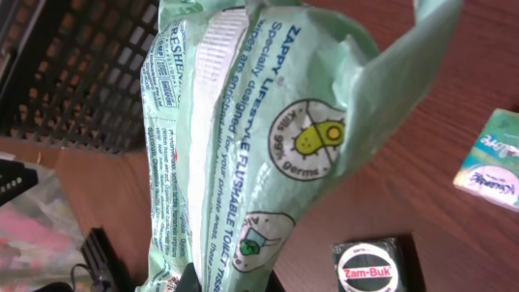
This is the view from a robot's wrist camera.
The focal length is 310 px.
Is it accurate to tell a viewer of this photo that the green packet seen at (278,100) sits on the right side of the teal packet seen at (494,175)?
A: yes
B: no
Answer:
B
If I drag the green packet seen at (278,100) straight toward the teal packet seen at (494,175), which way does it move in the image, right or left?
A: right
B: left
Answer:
A
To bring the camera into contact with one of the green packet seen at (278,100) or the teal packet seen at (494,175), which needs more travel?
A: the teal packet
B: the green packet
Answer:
A
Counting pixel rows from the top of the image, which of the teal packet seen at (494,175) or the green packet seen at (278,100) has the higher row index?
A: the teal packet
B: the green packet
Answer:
A
